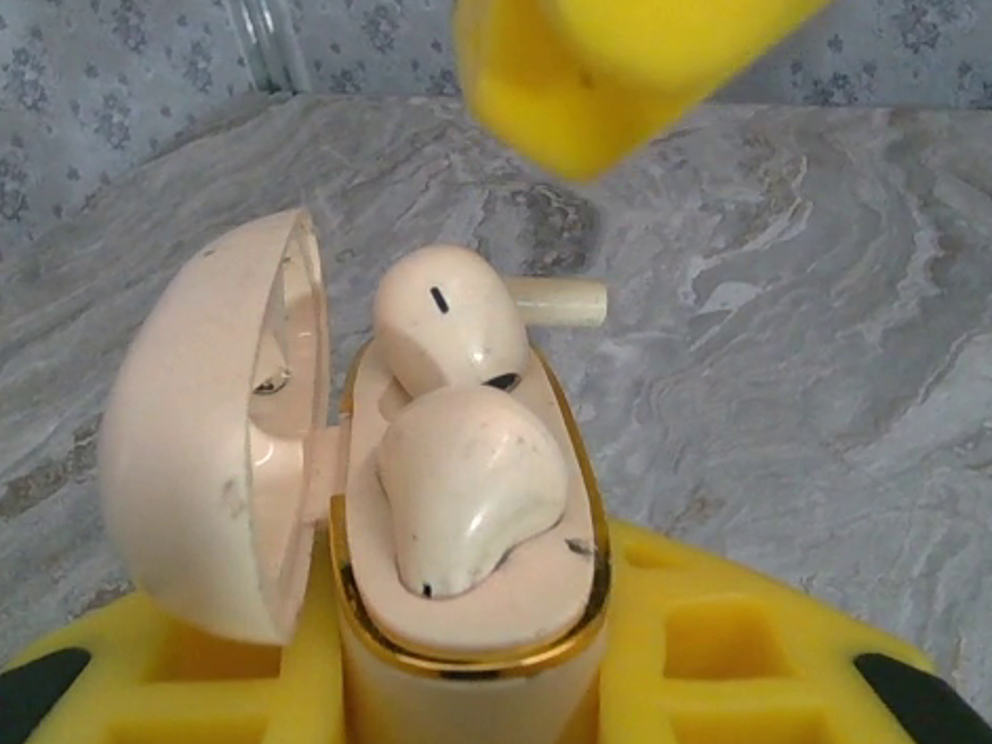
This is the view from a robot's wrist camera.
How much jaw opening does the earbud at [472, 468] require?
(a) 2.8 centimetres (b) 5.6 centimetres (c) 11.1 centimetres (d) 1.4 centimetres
(d)
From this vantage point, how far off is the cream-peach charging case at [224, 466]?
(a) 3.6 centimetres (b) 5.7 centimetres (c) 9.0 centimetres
(b)
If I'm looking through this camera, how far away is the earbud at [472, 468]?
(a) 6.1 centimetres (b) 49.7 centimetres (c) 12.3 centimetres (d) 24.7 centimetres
(a)
